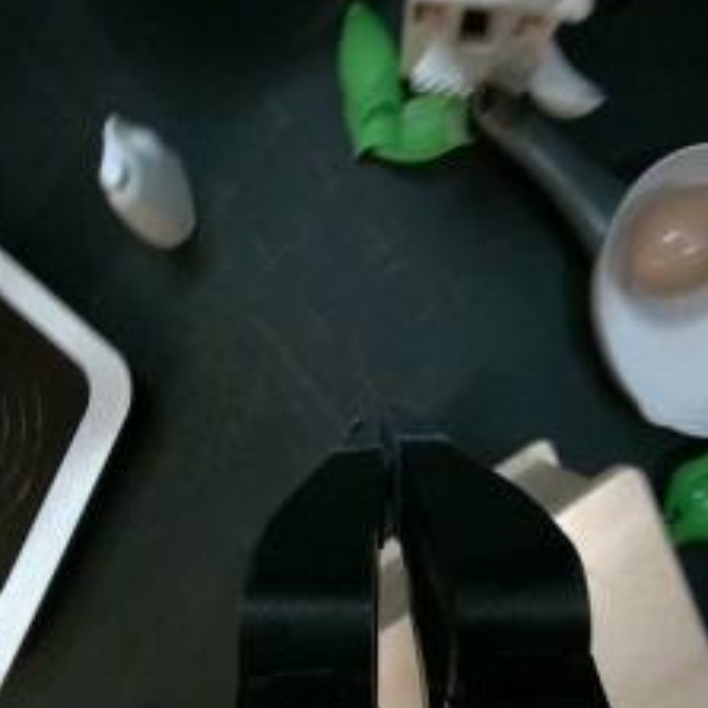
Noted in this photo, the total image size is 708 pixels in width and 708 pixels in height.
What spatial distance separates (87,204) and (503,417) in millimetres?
234

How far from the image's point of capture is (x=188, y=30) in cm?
27.0

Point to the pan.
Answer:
(677,268)

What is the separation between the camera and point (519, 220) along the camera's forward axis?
25.6cm

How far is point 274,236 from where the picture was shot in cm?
26.2

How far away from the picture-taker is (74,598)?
0.852ft

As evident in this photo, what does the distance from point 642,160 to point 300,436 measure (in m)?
0.21

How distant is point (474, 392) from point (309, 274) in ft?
0.32

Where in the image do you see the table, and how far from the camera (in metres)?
(274,284), 0.261 metres

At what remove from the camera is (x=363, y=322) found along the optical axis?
25.8 cm

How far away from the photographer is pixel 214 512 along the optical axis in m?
0.26

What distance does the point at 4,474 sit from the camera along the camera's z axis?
0.24 meters

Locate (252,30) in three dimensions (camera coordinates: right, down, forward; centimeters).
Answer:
(-5.4, -12.9, 26.8)

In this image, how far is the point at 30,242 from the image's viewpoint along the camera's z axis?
0.27 m

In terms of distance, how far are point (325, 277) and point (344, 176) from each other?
0.04 meters

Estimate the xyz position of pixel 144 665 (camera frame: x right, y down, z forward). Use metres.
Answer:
(-0.109, 0.121, 0.256)
